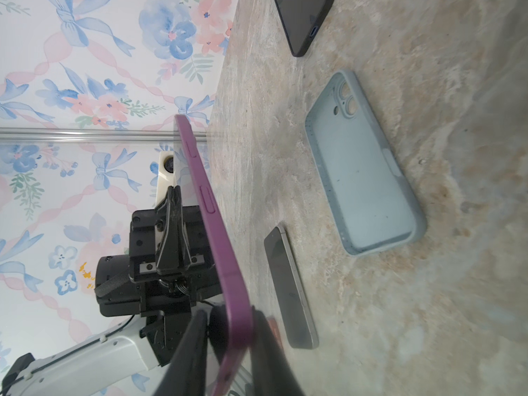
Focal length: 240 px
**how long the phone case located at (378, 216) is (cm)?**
15.8 cm

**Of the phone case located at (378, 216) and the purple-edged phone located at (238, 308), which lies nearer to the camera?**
The purple-edged phone

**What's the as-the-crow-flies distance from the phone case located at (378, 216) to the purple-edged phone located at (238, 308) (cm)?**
16.5 cm

